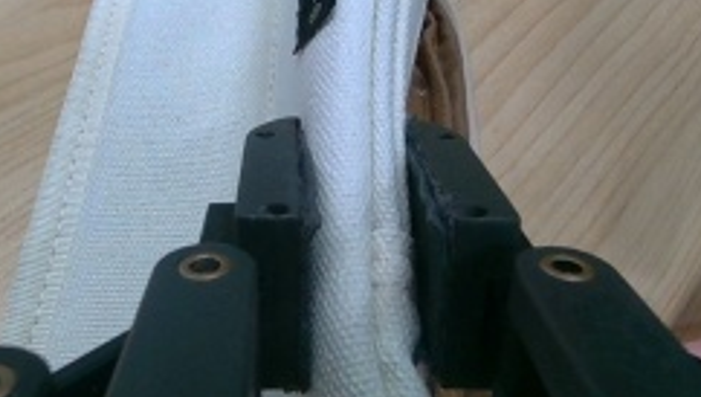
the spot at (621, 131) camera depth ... 9.0 inches
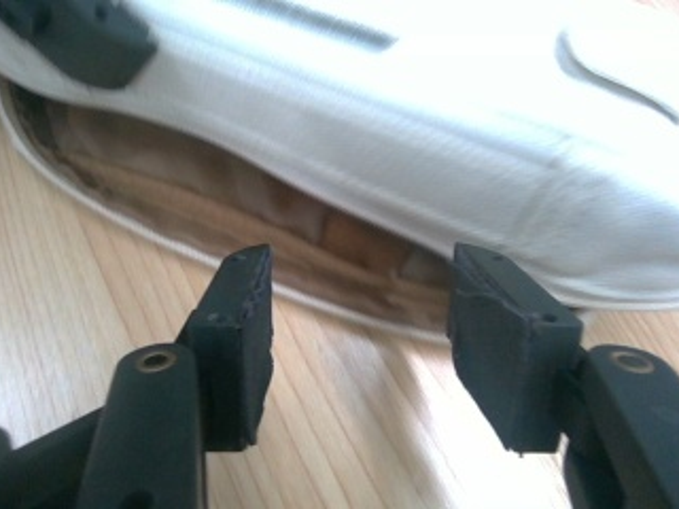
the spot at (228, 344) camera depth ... 2.7 inches
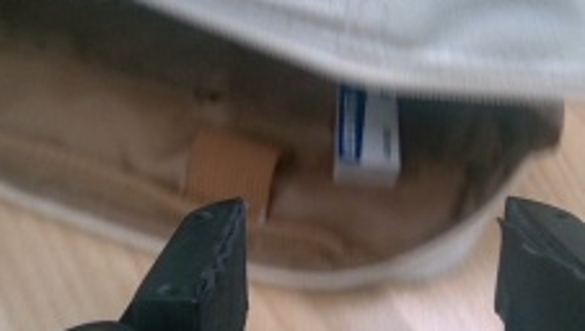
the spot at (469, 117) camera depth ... 6.4 inches
